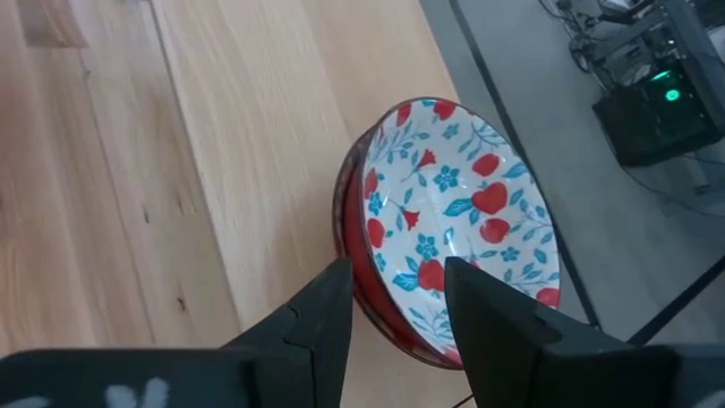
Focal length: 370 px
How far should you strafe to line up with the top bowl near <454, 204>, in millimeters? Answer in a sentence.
For the fingers to line up with the top bowl near <454, 204>, the hand should shift 44 mm to the right.
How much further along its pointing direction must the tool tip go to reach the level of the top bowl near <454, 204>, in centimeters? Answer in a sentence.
The gripper's remaining advance to be level with the top bowl near <454, 204> is 10.6 cm.
